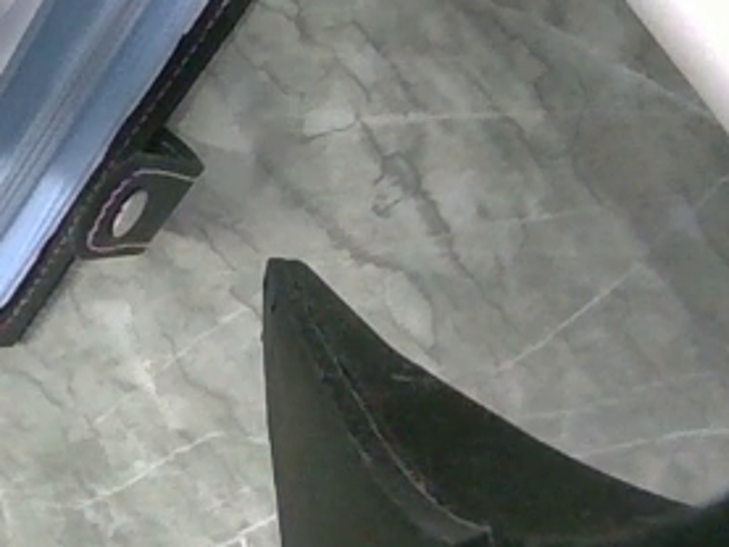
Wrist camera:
Need depth of pixel (390, 422) from the camera. Measure in centimetres. No need to be exact.
9
how far away is pixel (430, 59) from the camera in this shot
Measure in centimetres. No need to be exact.
23
how far away is pixel (82, 138) from the camera in this shot
Measure in centimetres. No need to be exact.
23
Pixel (82, 138) is how far from pixel (314, 411), in centimetres? No need to be exact.
15
